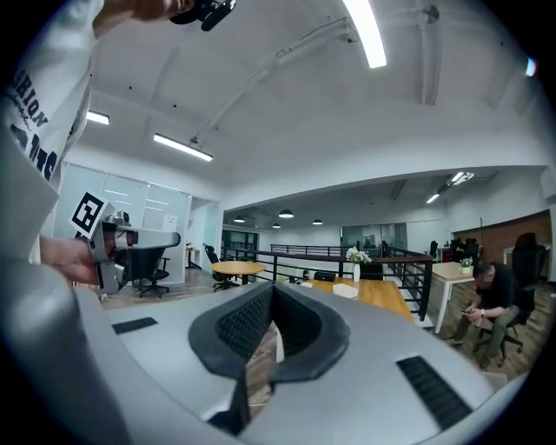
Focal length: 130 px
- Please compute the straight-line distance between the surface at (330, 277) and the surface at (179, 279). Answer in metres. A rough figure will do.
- 3.5 m
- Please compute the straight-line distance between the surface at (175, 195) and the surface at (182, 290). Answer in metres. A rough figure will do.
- 2.4 m
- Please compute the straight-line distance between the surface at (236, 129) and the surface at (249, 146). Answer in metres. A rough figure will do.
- 0.7 m
